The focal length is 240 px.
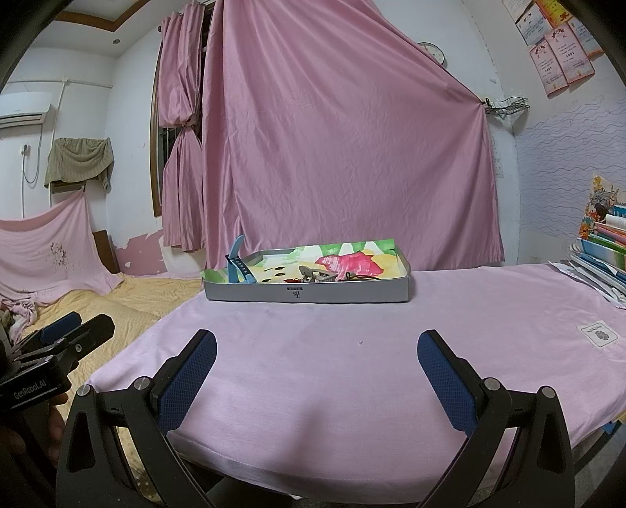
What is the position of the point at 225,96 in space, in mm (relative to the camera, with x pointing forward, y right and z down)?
(1046, -507, -941)

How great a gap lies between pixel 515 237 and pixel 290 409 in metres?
1.516

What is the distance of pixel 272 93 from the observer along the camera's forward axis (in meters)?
1.063

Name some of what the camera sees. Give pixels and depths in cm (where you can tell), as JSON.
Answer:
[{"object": "small white label", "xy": [598, 334]}, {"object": "brown cord", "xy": [358, 277]}, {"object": "light blue wristband", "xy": [236, 262], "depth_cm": 39.2}, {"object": "grey hair clip", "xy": [315, 273]}]

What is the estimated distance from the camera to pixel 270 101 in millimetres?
1069

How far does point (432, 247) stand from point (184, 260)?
5.444ft

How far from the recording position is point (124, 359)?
213 millimetres

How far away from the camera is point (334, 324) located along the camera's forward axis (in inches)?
11.26

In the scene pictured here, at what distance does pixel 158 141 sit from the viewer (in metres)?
1.468

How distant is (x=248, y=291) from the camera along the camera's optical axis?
369 mm

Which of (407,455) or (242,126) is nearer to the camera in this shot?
(407,455)

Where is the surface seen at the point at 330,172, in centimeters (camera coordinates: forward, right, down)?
(110.8, 7.6, -44.4)

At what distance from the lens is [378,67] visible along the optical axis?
0.905 m

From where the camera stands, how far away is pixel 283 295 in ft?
1.163

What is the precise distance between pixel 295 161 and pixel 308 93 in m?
0.408

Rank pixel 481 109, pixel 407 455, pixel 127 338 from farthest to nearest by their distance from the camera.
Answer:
pixel 481 109 → pixel 127 338 → pixel 407 455

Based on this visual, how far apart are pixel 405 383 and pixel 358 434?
0.212 ft

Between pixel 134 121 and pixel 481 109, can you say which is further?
pixel 134 121
